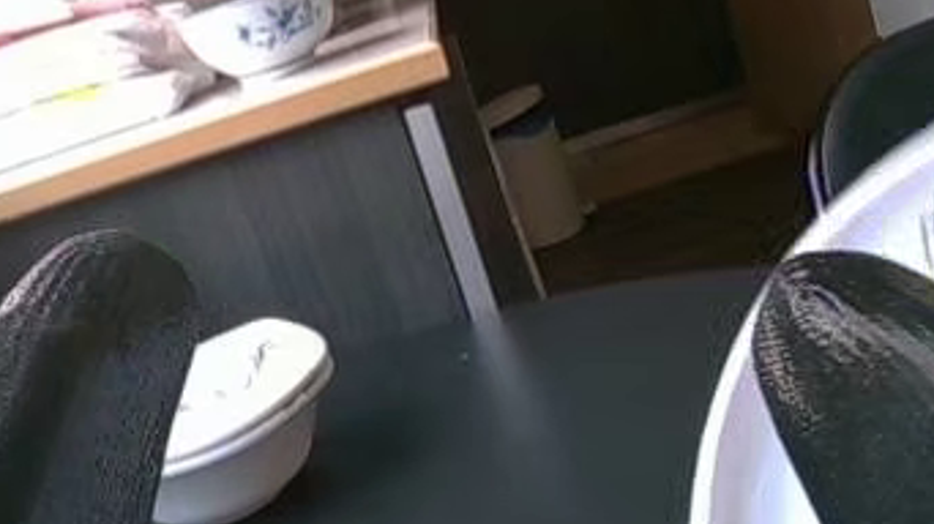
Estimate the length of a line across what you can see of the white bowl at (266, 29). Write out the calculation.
Physical size ≈ 10.5 cm
Edge pixels: (191, 51), (330, 12)
Apparent size = √((330 − 191)² + (51 − 12)²) = 144 px
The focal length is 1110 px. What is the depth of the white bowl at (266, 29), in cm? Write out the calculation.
Depth = focal length × physical size ÷ apparent size = 1110 × 10.5 ÷ 144 = 80.9 cm
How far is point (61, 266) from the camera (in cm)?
9.1
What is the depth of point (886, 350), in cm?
8.0
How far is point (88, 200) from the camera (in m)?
0.77
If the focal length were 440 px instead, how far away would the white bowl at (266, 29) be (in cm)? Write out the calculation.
Depth = focal length × physical size ÷ apparent size = 440 × 10.5 ÷ 144 = 32.1 cm
